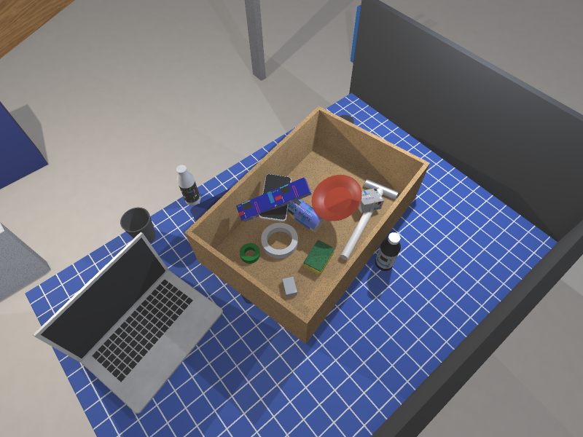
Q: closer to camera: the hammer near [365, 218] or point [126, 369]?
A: point [126, 369]
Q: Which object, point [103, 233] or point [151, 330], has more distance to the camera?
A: point [103, 233]
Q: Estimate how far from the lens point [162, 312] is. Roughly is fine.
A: 110 cm
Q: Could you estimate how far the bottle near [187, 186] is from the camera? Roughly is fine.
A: 122 cm
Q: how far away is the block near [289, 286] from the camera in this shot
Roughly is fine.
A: 112 cm
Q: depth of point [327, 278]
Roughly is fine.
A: 116 cm
